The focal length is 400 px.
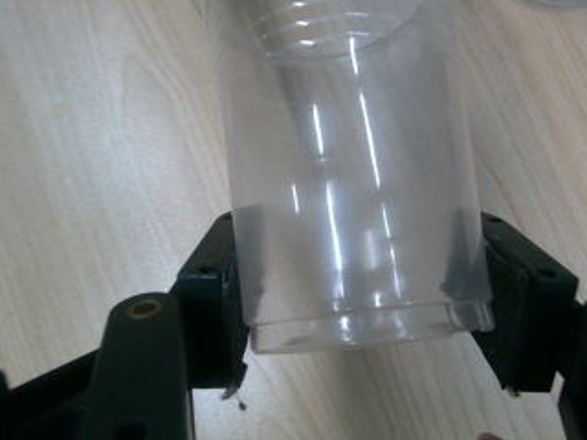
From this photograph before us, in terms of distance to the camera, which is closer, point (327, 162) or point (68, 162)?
point (327, 162)

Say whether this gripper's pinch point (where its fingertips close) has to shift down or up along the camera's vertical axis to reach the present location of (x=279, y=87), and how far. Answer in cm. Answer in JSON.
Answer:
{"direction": "up", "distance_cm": 3.1}

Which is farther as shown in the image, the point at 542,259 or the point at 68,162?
the point at 68,162

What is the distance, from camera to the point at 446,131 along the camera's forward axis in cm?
7.5

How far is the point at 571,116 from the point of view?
166mm

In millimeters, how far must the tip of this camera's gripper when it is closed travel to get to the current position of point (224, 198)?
71

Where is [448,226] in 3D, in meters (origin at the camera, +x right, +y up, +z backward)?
(0.030, -0.001, -0.074)

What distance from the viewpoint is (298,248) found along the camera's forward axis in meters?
0.074

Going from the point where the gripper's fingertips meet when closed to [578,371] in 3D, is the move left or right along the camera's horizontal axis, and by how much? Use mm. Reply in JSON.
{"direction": "right", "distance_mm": 33}

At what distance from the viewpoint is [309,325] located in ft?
0.236

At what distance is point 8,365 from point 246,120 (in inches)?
6.05

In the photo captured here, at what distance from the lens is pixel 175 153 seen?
0.168 metres

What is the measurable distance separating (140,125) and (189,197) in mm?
37

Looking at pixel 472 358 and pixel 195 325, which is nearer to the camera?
pixel 195 325

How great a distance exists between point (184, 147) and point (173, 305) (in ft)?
0.366

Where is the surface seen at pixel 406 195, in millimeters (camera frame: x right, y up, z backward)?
(21, 5, -72)

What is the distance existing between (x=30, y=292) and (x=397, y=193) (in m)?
0.159

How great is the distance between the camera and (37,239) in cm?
16.7

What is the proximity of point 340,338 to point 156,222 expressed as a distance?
11.7cm

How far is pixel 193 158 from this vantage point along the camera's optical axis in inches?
6.61

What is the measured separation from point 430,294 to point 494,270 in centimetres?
1.8

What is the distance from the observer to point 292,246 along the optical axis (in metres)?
0.074

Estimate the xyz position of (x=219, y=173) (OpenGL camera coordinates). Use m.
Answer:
(-0.030, 0.019, -0.167)

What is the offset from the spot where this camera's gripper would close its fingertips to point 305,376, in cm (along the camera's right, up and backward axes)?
(-1.1, -5.7, -4.8)

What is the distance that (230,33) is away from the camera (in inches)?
3.16
